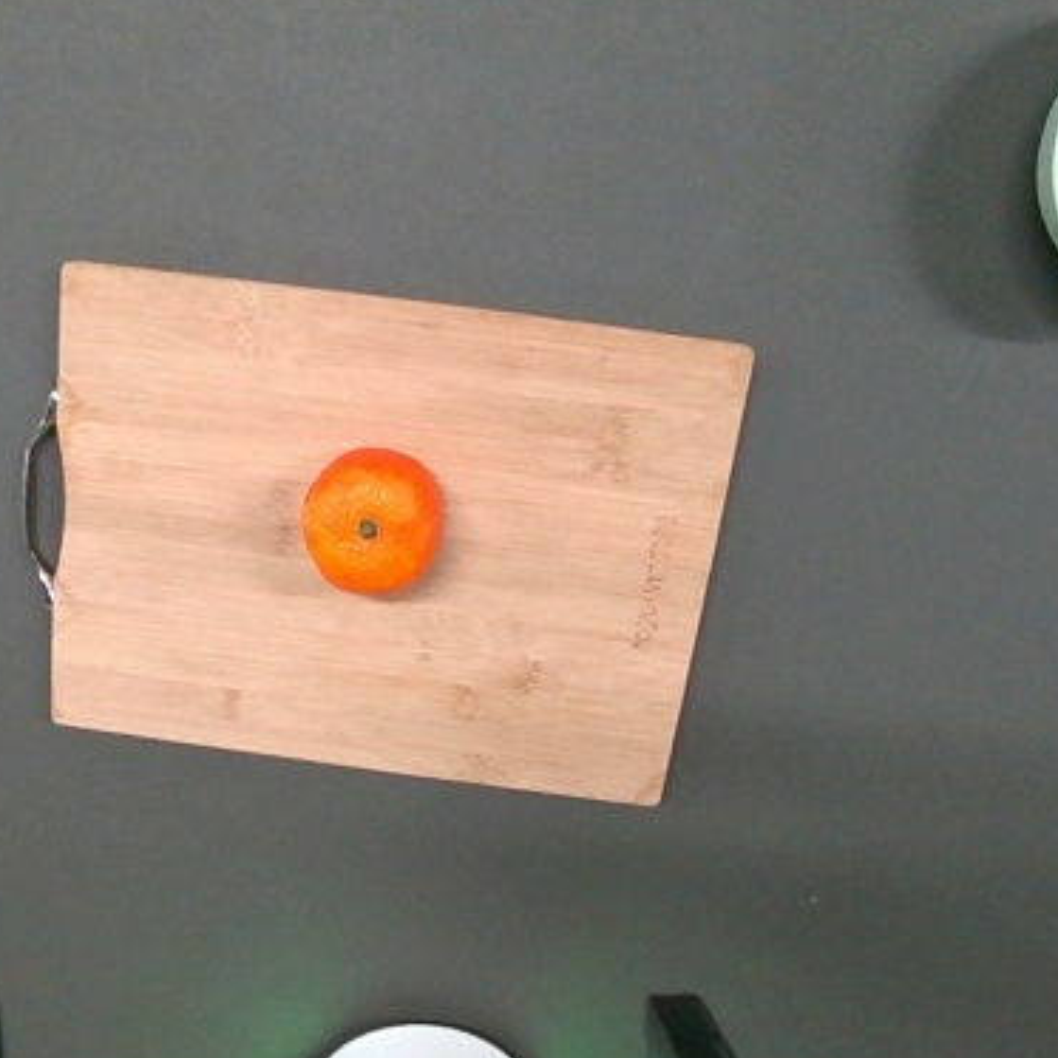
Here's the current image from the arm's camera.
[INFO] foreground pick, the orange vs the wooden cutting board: the orange
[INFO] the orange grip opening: 6 cm
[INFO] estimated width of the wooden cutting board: 32 cm
